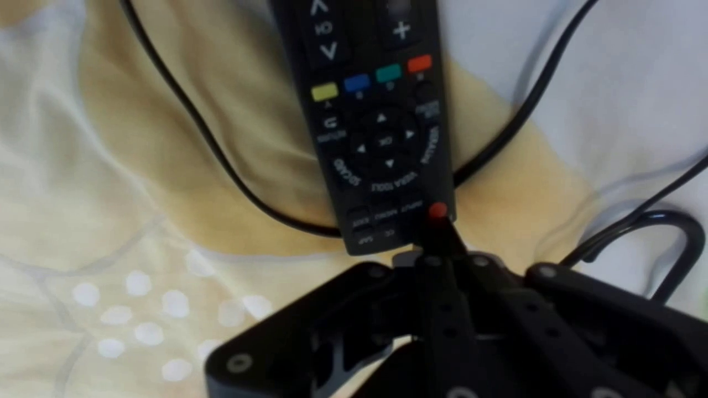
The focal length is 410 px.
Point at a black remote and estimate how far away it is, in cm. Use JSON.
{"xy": [362, 43], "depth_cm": 12.2}
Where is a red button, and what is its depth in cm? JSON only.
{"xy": [418, 64], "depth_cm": 12.8}
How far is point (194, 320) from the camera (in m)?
0.195
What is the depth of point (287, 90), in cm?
14.1
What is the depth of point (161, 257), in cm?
17.3
